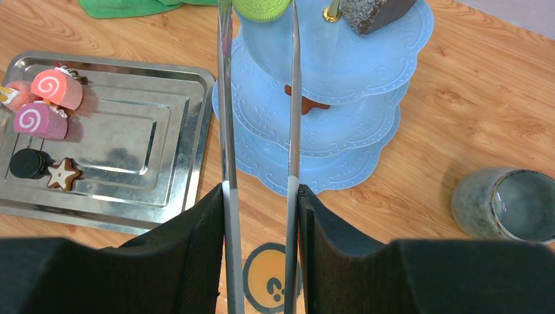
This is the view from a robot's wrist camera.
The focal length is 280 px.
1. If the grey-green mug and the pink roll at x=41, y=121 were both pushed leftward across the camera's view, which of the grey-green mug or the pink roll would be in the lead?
the pink roll
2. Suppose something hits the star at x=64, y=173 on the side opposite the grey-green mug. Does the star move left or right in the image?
right
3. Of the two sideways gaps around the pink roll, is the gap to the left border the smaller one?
yes
